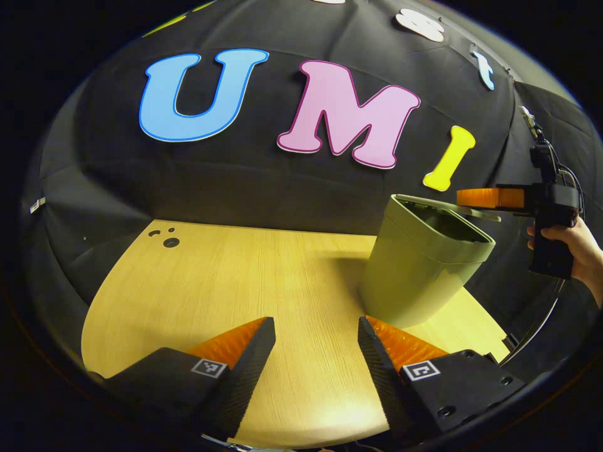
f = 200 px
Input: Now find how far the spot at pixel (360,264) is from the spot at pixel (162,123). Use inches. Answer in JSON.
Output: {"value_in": 27}
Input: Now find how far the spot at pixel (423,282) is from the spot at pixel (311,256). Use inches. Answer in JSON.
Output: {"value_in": 14}
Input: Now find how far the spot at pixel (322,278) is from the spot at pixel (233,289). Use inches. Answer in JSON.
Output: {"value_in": 9}
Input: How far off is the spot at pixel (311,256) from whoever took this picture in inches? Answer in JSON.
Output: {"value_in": 23}
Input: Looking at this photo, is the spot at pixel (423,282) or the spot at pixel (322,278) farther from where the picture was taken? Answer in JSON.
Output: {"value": "spot at pixel (322,278)"}
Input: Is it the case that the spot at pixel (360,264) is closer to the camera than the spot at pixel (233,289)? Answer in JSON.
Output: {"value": false}
